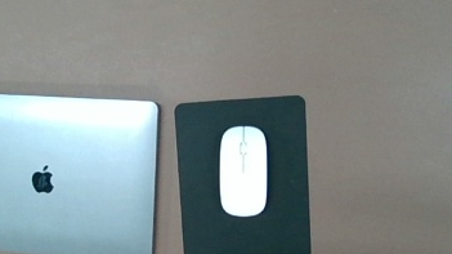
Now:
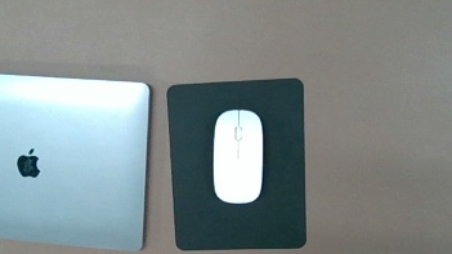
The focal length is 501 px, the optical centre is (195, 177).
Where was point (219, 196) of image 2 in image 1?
[225, 210]
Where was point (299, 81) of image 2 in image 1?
[301, 98]
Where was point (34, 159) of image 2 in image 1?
[48, 175]
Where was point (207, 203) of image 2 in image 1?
[214, 216]
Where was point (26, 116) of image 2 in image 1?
[40, 135]
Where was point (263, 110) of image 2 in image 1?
[267, 126]
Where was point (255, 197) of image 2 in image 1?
[260, 210]
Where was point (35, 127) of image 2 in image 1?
[49, 145]
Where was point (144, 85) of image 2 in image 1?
[153, 104]
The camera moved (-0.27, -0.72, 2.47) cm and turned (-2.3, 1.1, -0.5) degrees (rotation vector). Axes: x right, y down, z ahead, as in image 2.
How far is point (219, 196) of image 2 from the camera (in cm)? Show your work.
Match in image 1: (225, 210)
Lens distortion: small
Corrected for the turn = (225, 210) rotated by (2.3, -1.1, 0.5) degrees = (215, 190)
Parallax in y = 190 − 196 = -6 px, too small to triangulate
Depth ≈ 61.0 cm
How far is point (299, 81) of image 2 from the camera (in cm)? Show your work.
Match in image 1: (301, 98)
Lens distortion: small
Corrected for the turn = (301, 98) rotated by (2.3, -1.1, 0.5) degrees = (292, 78)
Parallax in x = 292 − 299 = -7 px, too small to triangulate
Depth ≈ 59.5 cm
